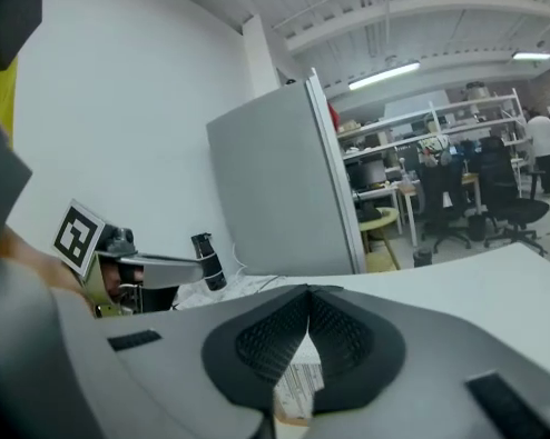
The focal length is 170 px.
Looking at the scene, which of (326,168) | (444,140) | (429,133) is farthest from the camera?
(429,133)

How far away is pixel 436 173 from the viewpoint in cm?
115.4

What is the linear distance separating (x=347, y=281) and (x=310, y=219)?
26.7 cm

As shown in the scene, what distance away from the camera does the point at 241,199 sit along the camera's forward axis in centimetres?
74.7

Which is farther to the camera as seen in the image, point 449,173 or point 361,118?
point 361,118

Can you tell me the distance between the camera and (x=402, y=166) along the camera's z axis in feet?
6.503

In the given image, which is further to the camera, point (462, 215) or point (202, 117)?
point (462, 215)

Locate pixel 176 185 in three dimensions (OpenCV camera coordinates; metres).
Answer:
(-0.441, -0.144, 0.710)

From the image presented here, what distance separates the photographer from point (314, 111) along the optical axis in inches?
21.14

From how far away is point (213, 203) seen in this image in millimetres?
860

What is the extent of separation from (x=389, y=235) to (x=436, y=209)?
0.940 meters

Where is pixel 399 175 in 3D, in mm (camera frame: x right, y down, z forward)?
(2053, -723, 2266)

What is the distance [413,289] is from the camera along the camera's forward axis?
0.342 m

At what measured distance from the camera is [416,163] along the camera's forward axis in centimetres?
139.9

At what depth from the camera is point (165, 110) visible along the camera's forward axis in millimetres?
661

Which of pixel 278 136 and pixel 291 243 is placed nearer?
pixel 278 136

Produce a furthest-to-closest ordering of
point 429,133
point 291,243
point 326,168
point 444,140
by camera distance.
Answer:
point 429,133 > point 444,140 > point 291,243 > point 326,168

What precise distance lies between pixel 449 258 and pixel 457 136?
2343 mm

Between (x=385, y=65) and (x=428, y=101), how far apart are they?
1412mm

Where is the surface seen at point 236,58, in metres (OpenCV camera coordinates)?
(-0.399, -1.366, 1.096)

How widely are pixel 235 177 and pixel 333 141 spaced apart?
1.440 ft

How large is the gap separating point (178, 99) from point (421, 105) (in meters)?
4.415

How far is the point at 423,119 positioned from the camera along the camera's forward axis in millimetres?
2077
